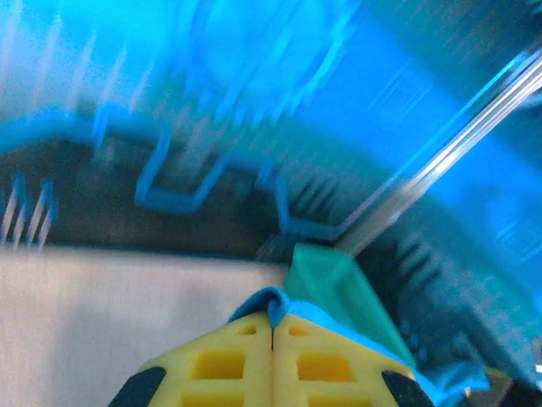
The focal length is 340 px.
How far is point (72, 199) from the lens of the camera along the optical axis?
560mm

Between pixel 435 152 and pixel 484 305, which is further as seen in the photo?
pixel 435 152

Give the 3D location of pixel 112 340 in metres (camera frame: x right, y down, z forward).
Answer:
(-0.260, 0.224, 0.554)

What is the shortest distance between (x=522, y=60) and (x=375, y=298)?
2.173 feet

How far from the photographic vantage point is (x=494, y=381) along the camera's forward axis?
16.82 inches

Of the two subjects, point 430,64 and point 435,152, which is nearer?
point 430,64

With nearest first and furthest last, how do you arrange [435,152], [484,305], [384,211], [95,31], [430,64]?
1. [95,31]
2. [430,64]
3. [484,305]
4. [435,152]
5. [384,211]

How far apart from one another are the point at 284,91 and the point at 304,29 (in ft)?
0.330

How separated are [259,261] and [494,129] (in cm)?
67.0

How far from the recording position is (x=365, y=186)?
0.875m

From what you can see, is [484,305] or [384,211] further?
[384,211]

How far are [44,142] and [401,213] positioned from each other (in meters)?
0.842

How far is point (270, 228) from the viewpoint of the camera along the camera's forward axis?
848mm

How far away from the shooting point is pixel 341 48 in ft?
1.830

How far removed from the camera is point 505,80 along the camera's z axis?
78.1cm

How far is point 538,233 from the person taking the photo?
2.373 ft

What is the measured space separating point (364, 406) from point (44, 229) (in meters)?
0.660

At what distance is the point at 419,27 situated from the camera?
1.927 ft

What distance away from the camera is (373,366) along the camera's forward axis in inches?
2.51

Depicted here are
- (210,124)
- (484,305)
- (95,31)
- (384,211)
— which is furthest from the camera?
(384,211)

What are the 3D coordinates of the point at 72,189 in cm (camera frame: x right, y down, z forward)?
(-31.9, -2.3, 54.6)

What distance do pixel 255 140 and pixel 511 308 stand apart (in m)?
0.652

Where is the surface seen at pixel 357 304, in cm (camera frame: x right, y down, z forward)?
(24.4, 28.6, 97.5)
